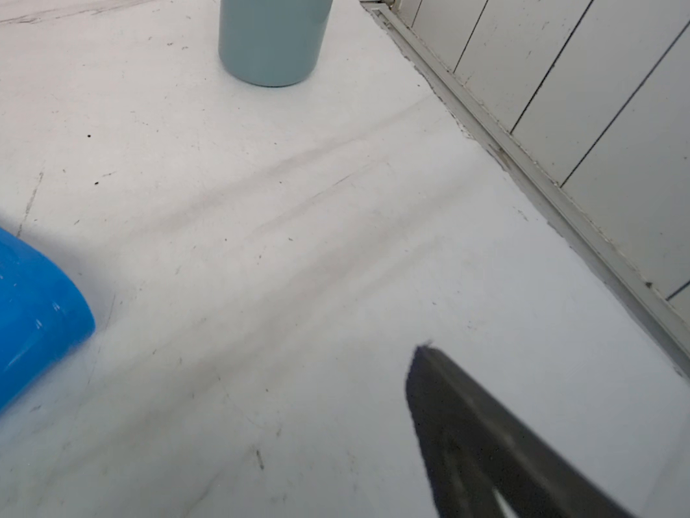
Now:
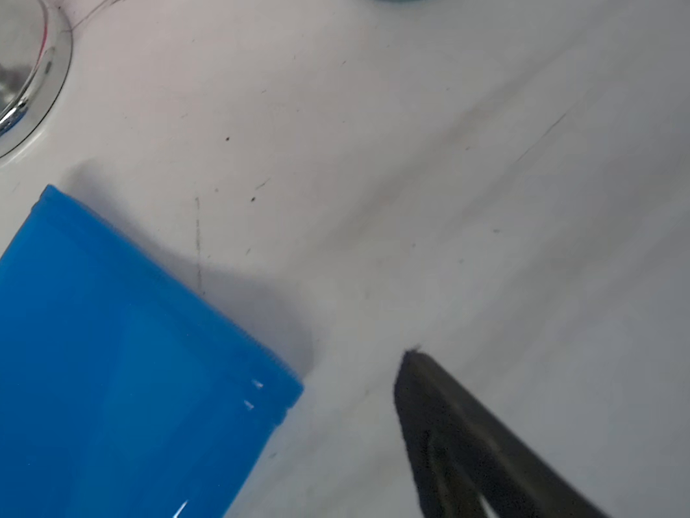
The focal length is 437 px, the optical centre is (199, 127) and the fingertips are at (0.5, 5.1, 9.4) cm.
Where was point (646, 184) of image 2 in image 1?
[393, 227]
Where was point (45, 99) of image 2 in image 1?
out of view
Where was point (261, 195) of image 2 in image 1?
[104, 182]
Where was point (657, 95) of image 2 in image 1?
[404, 177]
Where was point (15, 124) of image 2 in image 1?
out of view
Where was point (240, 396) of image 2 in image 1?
[31, 316]
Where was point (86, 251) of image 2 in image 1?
out of view
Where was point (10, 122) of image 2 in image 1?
out of view
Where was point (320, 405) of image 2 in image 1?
[103, 361]
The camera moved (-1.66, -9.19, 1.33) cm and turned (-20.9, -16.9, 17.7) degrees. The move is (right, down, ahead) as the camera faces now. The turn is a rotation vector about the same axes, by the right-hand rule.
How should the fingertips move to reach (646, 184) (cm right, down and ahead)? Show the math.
Same point in image 1: (393, 227)
Lens distortion: small
With the camera's turn undone = (393, 227) rotated by (20.9, 16.9, -17.7) degrees = (580, -31)
Disparity in y = -31 − 184 = -215 px
Pixels from centre = -31 − 127 = -158 px
Depth = (focal length × move down − pixels from centre × move ahead) ÷ disparity = (437 × (-9.19) − (-158) × 1.33) ÷ (-215) = (-4016.03 − (-210.14)) ÷ (-215) = -3805.89 ÷ (-215) = 17.7 cm
Right of the camera = (x − centre x) × depth ÷ focal length = (646 − 199) × 17.7 ÷ 437 = 18.1 cm
Down from the camera = (y − centre y) × depth ÷ focal length = (184 − 127) × 17.7 ÷ 437 = 2.3 cm
Offset = (right, down, depth) − fingertips = (18.1, 2.3, 17.7) − (0.5, 5.1, 9.4) = (17.6, -2.8, 8.3) cm
Between the fingers? no
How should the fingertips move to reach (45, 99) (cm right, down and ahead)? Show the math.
Same point in image 1: out of view, so can't triangulate
Depth by eye ≈ 32.4 cm
Right of the camera ≈ -11.5 cm
Down from the camera ≈ -1.9 cm
Offset = (right, down, depth) − fingertips = (-11.5, -1.9, 32.4) − (0.5, 5.1, 9.4) = (-12.0, -7.0, 23.0) cm
Between the fingers? no
